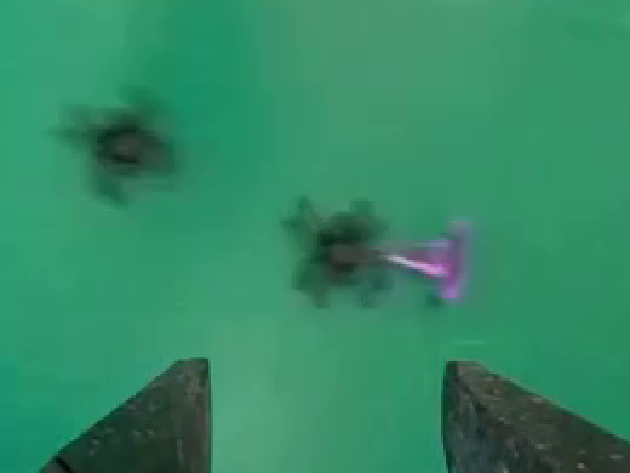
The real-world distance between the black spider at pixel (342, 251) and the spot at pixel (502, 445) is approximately 0.143 metres.
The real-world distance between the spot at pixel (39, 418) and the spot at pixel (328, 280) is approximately 0.086 metres.
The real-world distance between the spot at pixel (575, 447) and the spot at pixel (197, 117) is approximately 0.168 metres.
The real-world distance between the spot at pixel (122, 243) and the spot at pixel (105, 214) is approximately 0.009 metres.
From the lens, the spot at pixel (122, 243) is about 0.209 metres away.
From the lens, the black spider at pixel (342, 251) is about 0.227 metres away.
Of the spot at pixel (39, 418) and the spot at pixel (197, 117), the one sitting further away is the spot at pixel (197, 117).
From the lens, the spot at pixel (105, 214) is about 0.210 metres away.
